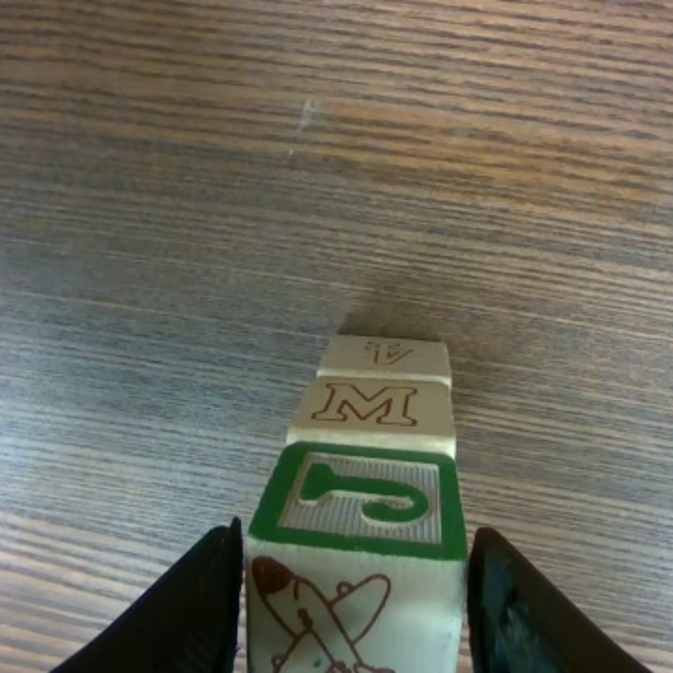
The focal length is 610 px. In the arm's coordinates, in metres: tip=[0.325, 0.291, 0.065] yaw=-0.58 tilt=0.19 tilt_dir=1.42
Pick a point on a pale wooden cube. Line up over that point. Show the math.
Pale wooden cube: pixel (354, 543)
Where the gripper would land: (353, 557)
Offset right in the picture ≈ 0.001 m
Offset up in the picture ≈ 0.011 m
Picture right, in the arm's axes = (cos(yaw), sin(yaw)) = (cos(-0.58), sin(-0.58)) = (0.836, -0.548)
Picture up, in the arm's axes = (-sin(yaw), cos(yaw)) = (0.548, 0.836)
Move = offset right · picture right + offset up · picture up = 0.001 · (0.836, -0.548) + 0.011 · (0.548, 0.836) = (0.007, 0.009) m
Target = tip + move = (0.325, 0.291) + (0.007, 0.009) = (0.332, 0.300) m
Distance to move = √(0.007² + 0.009²) = 0.011 m
Lined up before moving (within 0.02 m)? 0.011 < 0.02, so yes
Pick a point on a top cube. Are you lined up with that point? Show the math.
Top cube: pixel (357, 356)
Where the gripper would land: (353, 557)
Offset right in the picture ≈ -0.005 m
Offset up in the picture ≈ 0.016 m
Picture right, in the arm's axes = (cos(yaw), sin(yaw)) = (cos(-0.58), sin(-0.58)) = (0.836, -0.548)
Picture up, in the arm's axes = (-sin(yaw), cos(yaw)) = (0.548, 0.836)
Move = offset right · picture right + offset up · picture up = -0.005 · (0.836, -0.548) + 0.016 · (0.548, 0.836) = (0.005, 0.016) m
Target = tip + move = (0.325, 0.291) + (0.005, 0.016) = (0.330, 0.307) m
Distance to move = √(0.005² + 0.016²) = 0.017 m
Lined up (within 0.02 m)? 0.017 < 0.02, so yes
